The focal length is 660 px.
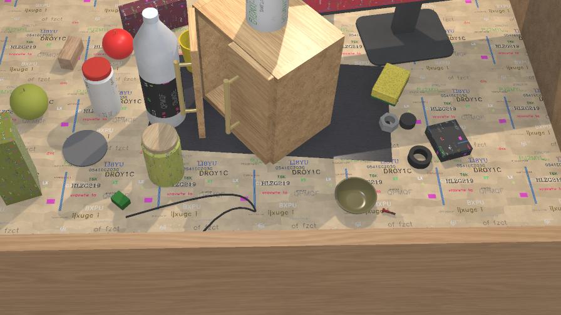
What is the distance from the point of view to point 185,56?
1545mm

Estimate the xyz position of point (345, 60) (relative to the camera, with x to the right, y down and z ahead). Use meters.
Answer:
(0.161, -0.239, 1.631)

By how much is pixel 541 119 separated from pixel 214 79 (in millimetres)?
769

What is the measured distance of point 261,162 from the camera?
1.452m

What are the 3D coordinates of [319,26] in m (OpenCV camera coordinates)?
(0.077, -0.257, 1.297)

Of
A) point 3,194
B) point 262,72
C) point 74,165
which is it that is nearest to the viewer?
point 262,72

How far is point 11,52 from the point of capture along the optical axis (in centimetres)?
160.5

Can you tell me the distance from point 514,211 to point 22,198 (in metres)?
1.030

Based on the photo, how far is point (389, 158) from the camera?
1.470m

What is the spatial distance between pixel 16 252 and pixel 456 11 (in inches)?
53.68

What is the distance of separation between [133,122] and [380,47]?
2.070 feet

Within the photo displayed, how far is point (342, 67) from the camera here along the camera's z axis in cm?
161.7

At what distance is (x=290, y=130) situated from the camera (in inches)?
54.92

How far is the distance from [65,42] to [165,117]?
0.341m

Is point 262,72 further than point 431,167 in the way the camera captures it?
No

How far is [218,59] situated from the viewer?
4.835 ft

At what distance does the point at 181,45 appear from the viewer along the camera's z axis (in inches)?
59.67

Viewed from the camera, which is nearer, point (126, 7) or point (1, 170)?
point (1, 170)

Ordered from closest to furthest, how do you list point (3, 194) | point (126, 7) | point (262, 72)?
point (262, 72)
point (3, 194)
point (126, 7)

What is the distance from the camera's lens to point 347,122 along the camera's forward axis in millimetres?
1523

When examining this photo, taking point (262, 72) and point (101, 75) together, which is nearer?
point (262, 72)

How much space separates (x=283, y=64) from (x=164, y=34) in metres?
0.248

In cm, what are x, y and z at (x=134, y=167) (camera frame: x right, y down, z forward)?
(-31.6, 2.2, 143.1)
